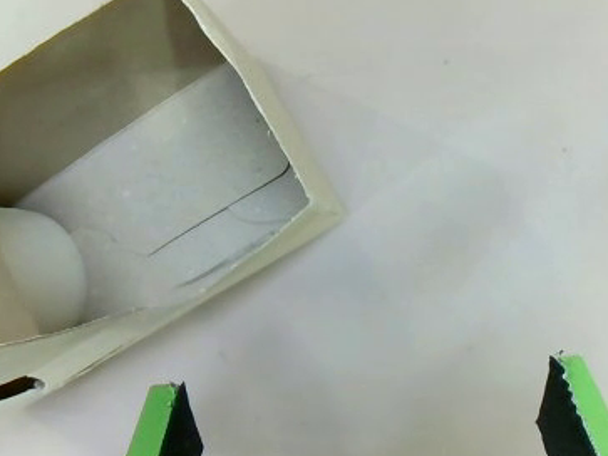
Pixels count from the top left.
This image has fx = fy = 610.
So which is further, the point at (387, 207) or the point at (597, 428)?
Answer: point at (387, 207)
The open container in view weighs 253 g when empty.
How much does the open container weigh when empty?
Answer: It weighs 253 g when empty.
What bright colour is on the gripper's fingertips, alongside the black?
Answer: The fingertips have bright green on them.
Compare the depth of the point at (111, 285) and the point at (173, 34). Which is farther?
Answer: point at (111, 285)
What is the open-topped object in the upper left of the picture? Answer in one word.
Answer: Box
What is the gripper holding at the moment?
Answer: The gripper isn't holding anything.
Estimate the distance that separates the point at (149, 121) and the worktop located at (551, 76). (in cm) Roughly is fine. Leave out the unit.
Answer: 17
